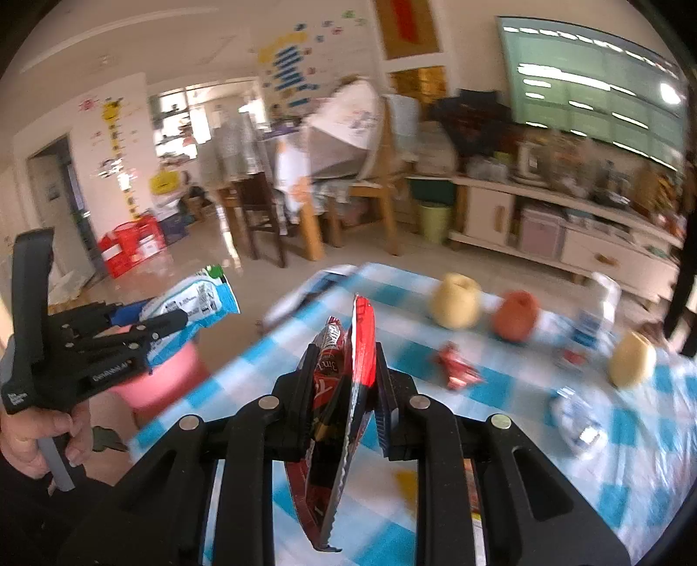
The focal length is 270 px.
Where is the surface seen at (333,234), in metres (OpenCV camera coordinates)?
(-0.071, -0.325, 1.686)

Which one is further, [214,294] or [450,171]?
[450,171]

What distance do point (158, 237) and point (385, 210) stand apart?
8.345 ft

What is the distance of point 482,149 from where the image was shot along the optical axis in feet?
3.720

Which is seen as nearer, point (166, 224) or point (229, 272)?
point (229, 272)

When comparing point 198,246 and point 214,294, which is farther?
point 198,246

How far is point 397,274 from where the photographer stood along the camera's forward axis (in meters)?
0.528

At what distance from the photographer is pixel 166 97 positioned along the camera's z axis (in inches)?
100.75

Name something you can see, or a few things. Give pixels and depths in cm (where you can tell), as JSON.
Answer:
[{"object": "small red wrapper", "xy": [458, 370], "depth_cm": 29.2}, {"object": "red apple", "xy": [516, 316], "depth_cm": 30.8}, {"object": "pink bin", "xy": [161, 379], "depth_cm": 32.7}, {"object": "milk bottle", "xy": [597, 314]}, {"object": "flat red wrapper", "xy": [364, 335], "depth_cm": 10.4}, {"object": "crumpled white pouch", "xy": [575, 418]}]

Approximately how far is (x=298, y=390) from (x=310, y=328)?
1.148ft

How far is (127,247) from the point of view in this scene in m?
2.169

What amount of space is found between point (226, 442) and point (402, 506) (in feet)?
0.737

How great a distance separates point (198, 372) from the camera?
0.410 metres

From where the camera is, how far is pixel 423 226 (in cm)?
160.5

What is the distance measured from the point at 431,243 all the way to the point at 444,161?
1.682ft

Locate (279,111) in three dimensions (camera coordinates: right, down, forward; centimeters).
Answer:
(-63.9, -171.5, 218.0)

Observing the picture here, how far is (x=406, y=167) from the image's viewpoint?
1.506 m

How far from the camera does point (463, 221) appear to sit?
136.0cm
